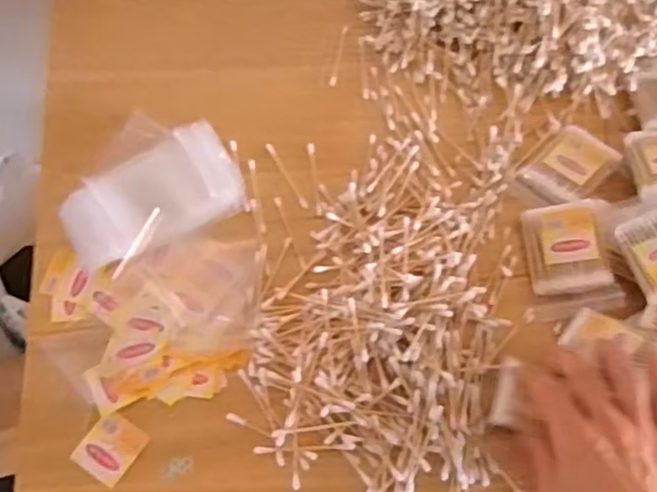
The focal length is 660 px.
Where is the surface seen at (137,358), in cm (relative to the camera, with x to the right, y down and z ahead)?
(-15.0, 8.9, 51.6)

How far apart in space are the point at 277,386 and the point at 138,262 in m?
0.158

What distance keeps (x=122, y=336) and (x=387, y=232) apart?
0.230m

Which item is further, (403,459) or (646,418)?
(403,459)

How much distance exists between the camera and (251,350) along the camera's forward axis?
1.685 feet

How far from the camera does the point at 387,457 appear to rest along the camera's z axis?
480 millimetres

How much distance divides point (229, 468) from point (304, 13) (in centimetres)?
45.7

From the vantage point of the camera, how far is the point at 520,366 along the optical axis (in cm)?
51.1

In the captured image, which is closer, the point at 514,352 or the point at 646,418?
the point at 646,418

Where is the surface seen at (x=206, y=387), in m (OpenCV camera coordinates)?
(-0.095, 0.111, 0.507)

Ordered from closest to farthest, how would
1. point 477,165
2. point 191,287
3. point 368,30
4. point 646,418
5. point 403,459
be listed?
point 646,418, point 403,459, point 191,287, point 477,165, point 368,30

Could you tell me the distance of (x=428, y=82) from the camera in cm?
64.3

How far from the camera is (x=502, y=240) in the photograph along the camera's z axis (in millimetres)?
575

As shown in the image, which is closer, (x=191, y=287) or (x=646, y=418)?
(x=646, y=418)

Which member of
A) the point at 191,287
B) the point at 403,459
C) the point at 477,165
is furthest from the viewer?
the point at 477,165

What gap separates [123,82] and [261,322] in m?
0.271

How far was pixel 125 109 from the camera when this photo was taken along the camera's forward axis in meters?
0.614

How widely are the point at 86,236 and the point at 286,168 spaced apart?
0.183m

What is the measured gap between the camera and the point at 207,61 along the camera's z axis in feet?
2.138

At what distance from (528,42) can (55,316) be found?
1.620 ft

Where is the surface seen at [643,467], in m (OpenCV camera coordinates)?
(0.201, 0.142, 0.414)

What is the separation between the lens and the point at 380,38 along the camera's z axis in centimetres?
66.1

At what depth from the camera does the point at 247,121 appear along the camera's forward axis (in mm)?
625
